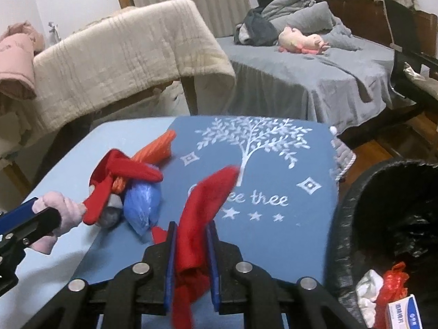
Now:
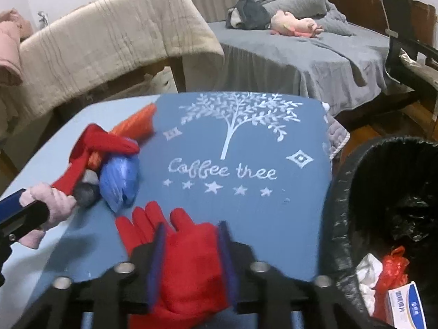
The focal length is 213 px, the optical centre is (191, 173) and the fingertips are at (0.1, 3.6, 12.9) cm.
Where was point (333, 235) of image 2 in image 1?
[337, 257]
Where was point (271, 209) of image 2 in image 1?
[282, 234]
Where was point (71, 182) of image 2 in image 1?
[98, 207]
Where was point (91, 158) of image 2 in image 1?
[116, 183]
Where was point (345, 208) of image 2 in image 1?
[348, 232]
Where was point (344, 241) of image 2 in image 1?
[347, 262]
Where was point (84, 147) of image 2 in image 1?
[107, 171]
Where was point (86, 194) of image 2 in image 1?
[110, 217]
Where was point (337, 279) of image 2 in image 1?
[339, 295]
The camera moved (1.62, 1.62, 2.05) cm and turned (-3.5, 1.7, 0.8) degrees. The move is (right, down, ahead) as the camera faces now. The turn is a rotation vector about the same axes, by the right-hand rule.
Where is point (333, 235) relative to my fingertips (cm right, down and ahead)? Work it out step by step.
In image 1: (337, 257)
Lens distortion: too large to triangulate
Estimated depth ~ 14.0 cm
Right of the camera ~ 11.6 cm
Down from the camera ~ 5.1 cm
Offset = (right, down, depth) - fingertips = (11.6, 5.1, 14.0) - (0.1, 3.6, 12.9) = (11.5, 1.5, 1.1) cm
Between the fingers? no
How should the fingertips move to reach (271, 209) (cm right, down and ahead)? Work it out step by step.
In image 1: (282, 234)
Lens distortion: too large to triangulate
Estimated depth ~ 19.4 cm
Right of the camera ~ 7.8 cm
Down from the camera ~ 3.5 cm
Offset = (right, down, depth) - fingertips = (7.8, 3.5, 19.4) - (0.1, 3.6, 12.9) = (7.7, -0.1, 6.5) cm
Between the fingers? no
